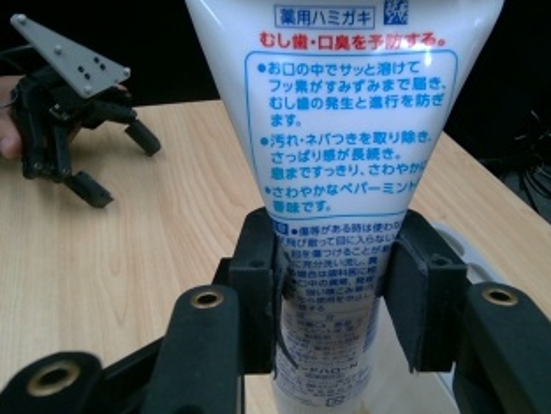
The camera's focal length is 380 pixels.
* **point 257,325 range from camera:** 0.08m
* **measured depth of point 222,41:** 0.07m
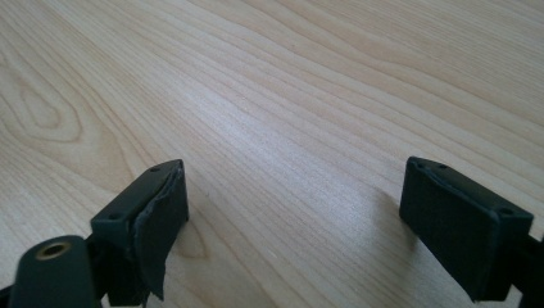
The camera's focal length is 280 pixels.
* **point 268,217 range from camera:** 0.11m
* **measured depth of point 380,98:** 0.13m
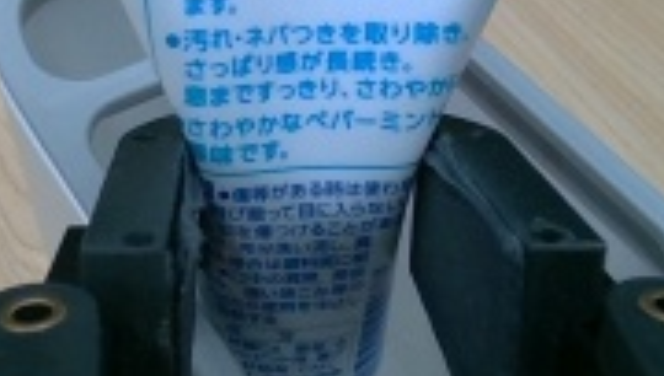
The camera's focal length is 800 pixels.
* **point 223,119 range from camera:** 0.08m
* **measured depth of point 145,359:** 0.07m
